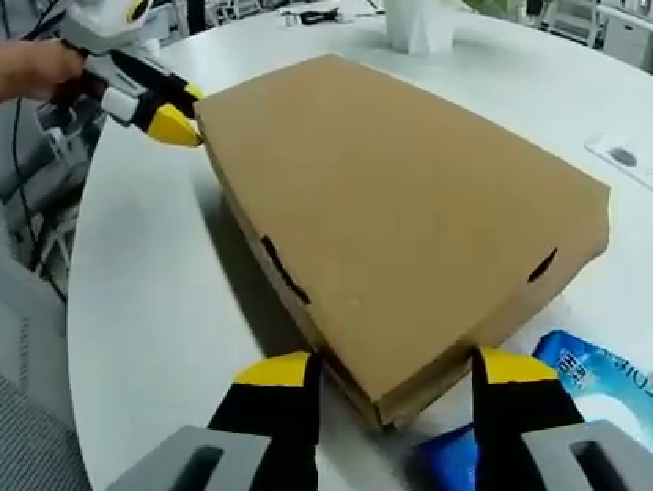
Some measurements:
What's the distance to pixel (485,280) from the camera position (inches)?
Around 4.2 inches
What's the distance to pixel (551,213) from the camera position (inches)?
Around 4.7 inches
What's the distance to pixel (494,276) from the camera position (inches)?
Around 4.2 inches
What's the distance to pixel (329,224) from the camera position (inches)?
Around 5.5 inches
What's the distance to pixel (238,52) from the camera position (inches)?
Around 30.1 inches
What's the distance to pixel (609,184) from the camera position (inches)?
Around 9.5 inches
